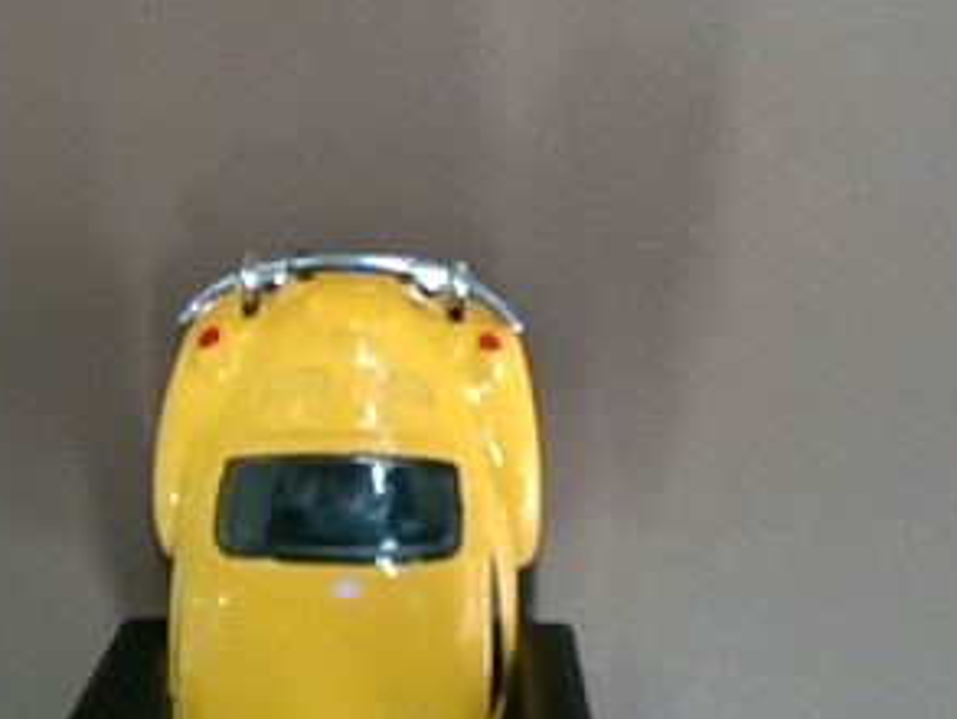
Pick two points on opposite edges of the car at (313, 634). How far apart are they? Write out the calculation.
Physical size ~ 3.8 cm
Opposite edges: (171, 634), (517, 634)
Size in pixels = 517 - 171 = 346 px
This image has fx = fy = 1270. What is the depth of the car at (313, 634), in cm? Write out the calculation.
Depth = focal length * physical size / size in pixels = 1270 * 3.8 / 346 = 13.9 cm
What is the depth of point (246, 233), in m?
0.161
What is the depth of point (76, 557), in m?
0.168
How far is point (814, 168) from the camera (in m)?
0.161
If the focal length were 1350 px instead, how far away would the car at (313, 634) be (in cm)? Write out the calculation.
Depth = focal length * physical size / size in pixels = 1350 * 3.8 / 346 = 14.8 cm
